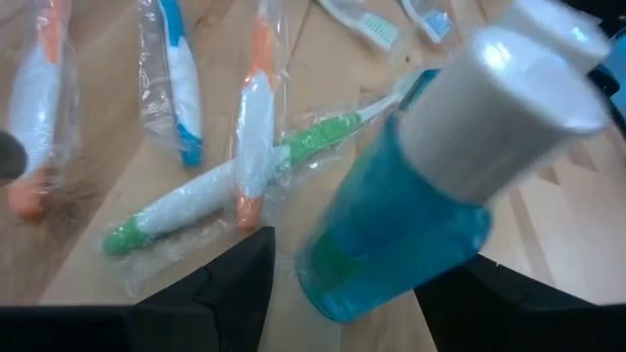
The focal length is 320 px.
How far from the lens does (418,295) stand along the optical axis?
3.80 inches

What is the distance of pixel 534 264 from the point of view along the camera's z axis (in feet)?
0.48

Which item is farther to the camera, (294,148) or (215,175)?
(294,148)

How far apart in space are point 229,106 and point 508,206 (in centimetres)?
14.9

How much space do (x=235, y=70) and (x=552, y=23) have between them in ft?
0.44

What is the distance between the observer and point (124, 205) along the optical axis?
10.5cm

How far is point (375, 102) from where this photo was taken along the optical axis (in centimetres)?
17.9

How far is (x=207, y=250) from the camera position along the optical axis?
0.10 m

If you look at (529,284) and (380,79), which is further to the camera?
(380,79)

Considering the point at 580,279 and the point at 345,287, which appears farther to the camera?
the point at 580,279

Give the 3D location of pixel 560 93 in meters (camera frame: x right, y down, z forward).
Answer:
(0.035, -0.012, 0.045)

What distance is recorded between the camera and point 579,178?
0.20 m

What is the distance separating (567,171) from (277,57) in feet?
0.64

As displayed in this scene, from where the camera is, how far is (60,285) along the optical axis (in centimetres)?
8.8

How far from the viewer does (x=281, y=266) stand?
0.361 feet

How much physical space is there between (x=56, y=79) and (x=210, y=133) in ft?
0.19

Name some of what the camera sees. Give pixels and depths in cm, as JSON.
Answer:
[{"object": "bottles", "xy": [391, 215], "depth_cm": 6.3}]

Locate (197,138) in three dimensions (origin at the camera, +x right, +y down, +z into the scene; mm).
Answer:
(-45, -16, 122)
